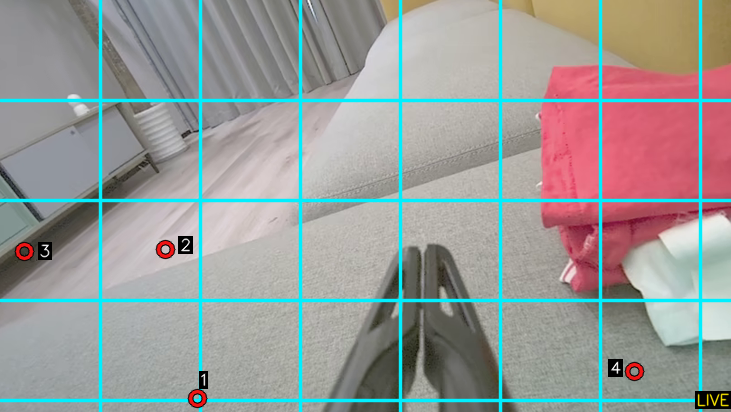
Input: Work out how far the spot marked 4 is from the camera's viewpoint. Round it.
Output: 17 cm
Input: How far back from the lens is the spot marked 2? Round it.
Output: 173 cm
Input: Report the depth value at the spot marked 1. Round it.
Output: 27 cm
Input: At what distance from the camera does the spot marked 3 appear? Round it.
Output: 243 cm
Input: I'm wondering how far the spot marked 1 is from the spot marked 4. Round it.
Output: 23 cm
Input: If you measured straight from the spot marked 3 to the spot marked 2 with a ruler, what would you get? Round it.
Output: 122 cm
